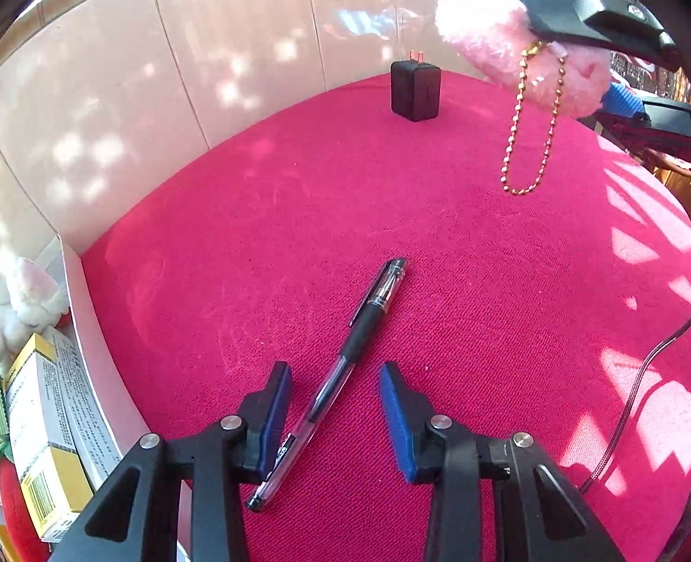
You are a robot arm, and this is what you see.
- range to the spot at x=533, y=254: 0.167 m
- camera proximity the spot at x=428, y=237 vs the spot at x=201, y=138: The spot at x=428, y=237
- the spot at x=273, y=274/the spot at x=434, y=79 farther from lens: The spot at x=434, y=79
